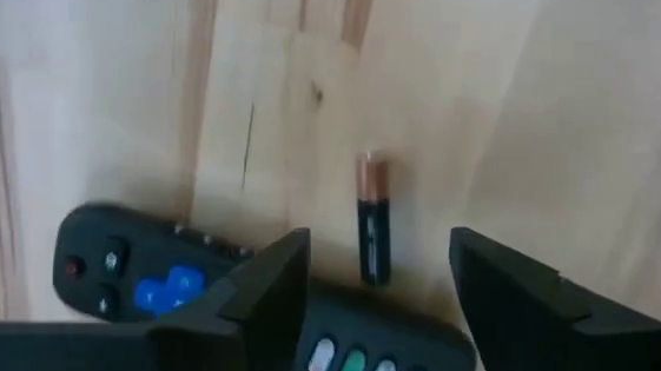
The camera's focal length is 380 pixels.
- How far is the fingertip position from the dark remote located at (137, 273) (cm)?
- 7.7 cm
